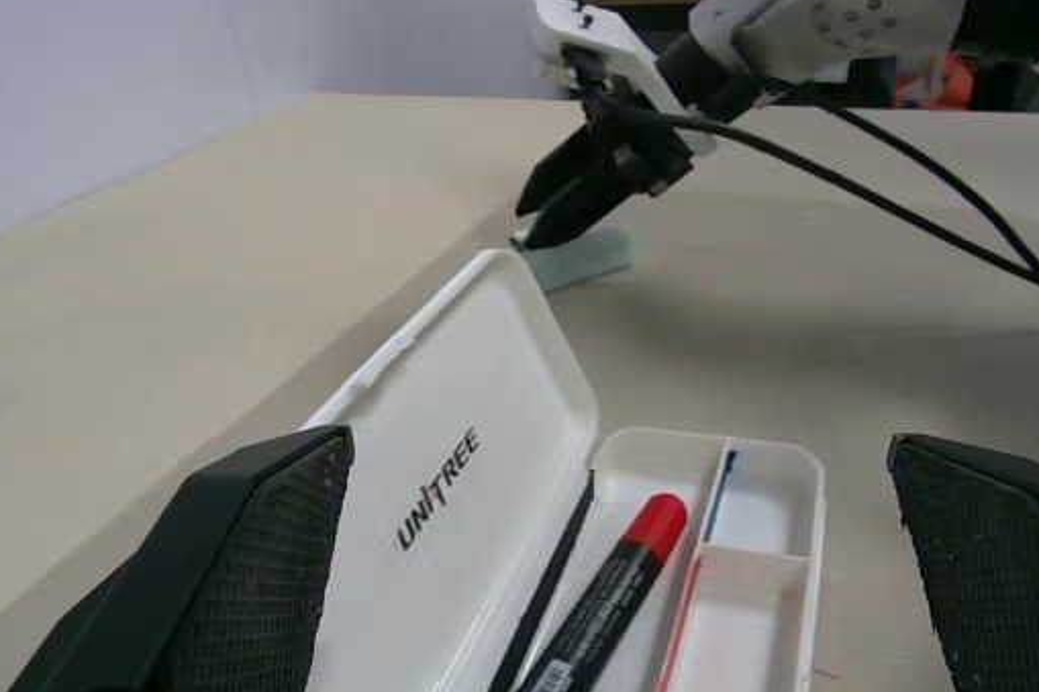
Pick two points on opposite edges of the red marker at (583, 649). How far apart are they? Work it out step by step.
True size ~ 1.6 cm
Opposite edges: (555, 633), (605, 662)
Size in the image = sqrt((605 - 555)**2 + (662 - 633)**2) = 58 px
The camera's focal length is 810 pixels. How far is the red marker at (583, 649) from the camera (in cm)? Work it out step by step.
Distance = focal length * true size / size in the image = 810 * 1.6 / 58 = 22.3 cm
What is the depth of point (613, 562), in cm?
26.0
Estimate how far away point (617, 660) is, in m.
0.243
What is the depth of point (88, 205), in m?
0.646
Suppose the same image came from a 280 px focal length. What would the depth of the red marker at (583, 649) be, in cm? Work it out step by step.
Distance = focal length * true size / size in the image = 280 * 1.6 / 58 = 7.7 cm
